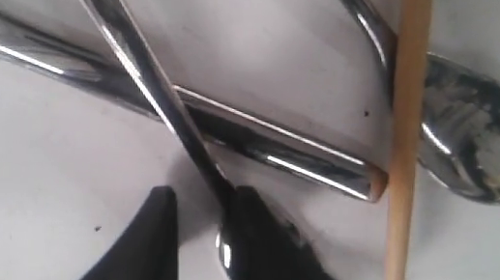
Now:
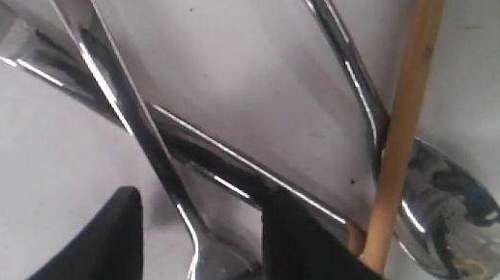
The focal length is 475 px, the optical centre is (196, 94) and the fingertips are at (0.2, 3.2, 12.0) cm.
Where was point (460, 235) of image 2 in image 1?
[493, 150]
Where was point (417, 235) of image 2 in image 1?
[443, 157]
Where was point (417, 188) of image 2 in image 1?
[437, 108]
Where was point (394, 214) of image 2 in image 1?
[415, 141]
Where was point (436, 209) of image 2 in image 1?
[462, 126]
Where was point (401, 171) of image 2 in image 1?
[417, 93]
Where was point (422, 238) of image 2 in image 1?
[449, 161]
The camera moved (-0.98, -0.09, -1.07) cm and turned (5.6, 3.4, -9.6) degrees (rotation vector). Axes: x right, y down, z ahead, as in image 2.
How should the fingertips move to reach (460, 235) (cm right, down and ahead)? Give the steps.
Match in image 1: (493, 150)
Lens distortion: small
Corrected for the turn = (493, 150) rotated by (-5.6, -3.4, 9.6) degrees = (444, 241)
Parallax in x = 444 - 460 = -16 px
Pixels from centre = 444 - 196 = 248 px
Depth = (focal length * move right - pixels from centre * move ahead) / parallax = (475 * (-0.98) - 248 * (-1.07)) / (-16) = (-465.5 - (-265.36)) / (-16) = -200.14 / (-16) = 12.5 cm
Right of the camera = (x - centre x) * depth / focal length = (460 - 196) * 12.5 / 475 = 6.9 cm
Down from the camera = (y - centre y) * depth / focal length = (235 - 94) * 12.5 / 475 = 3.7 cm
Offset = (right, down, depth) - fingertips = (6.9, 3.7, 12.5) - (0.2, 3.2, 12.0) = (6.7, 0.5, 0.5) cm
Between the fingers? no
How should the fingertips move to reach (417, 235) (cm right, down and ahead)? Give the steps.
Match in image 1: (443, 157)
Lens distortion: small
Corrected for the turn = (443, 157) rotated by (-5.6, -3.4, 9.6) degrees = (396, 240)
Parallax in x = 396 - 417 = -21 px
Pixels from centre = 396 - 196 = 200 px
Depth = (focal length * move right - pixels from centre * move ahead) / parallax = (475 * (-0.98) - 200 * (-1.07)) / (-21) = (-465.5 - (-214)) / (-21) = -251.5 / (-21) = 12.0 cm
Right of the camera = (x - centre x) * depth / focal length = (417 - 196) * 12.0 / 475 = 5.6 cm
Down from the camera = (y - centre y) * depth / focal length = (235 - 94) * 12.0 / 475 = 3.6 cm
Offset = (right, down, depth) - fingertips = (5.6, 3.6, 12.0) - (0.2, 3.2, 12.0) = (5.4, 0.4, 0.0) cm
Between the fingers? no
